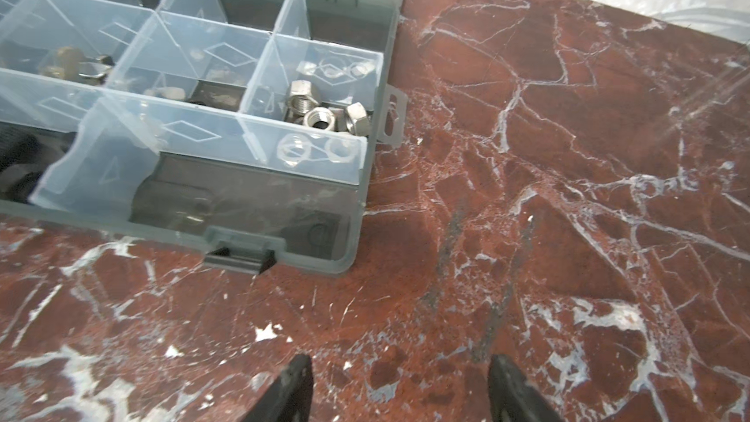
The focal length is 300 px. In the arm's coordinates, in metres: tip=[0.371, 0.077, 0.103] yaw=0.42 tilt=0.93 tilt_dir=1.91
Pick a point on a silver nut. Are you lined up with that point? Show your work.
Silver nut: at (321, 118)
Going straight down, the gripper lands at: (377, 361)
Offset right in the image ≈ -0.048 m
Offset up in the image ≈ 0.156 m
Image right, in the arm's axes = (cos(yaw), sin(yaw)) = (cos(0.42), sin(0.42)) = (0.913, 0.408)
Image up, in the arm's axes = (-sin(yaw), cos(yaw)) = (-0.408, 0.913)
Move = offset right × image right + offset up × image up = -0.048 × (0.913, 0.408) + 0.156 × (-0.408, 0.913) = (-0.107, 0.123) m
New position = tip + move = (0.371, 0.077) + (-0.107, 0.123) = (0.264, 0.200) m
Distance to move = √((-0.107)² + 0.123²) = 0.163 m
Lined up (within 0.02 m)? 0.163 ≥ 0.02, so no
